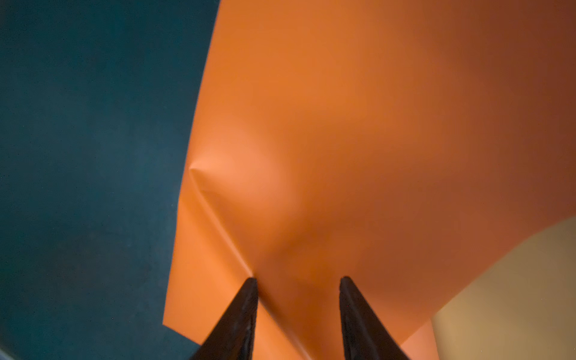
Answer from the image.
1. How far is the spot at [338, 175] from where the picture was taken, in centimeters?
10.4 cm.
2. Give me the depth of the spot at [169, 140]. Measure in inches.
5.1 in.
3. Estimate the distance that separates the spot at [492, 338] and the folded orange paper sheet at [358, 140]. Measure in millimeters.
132 mm.
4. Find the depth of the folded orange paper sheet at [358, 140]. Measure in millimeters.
102 mm.
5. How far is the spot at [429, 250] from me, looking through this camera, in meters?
0.114 m.
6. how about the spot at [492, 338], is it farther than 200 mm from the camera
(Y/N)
N.
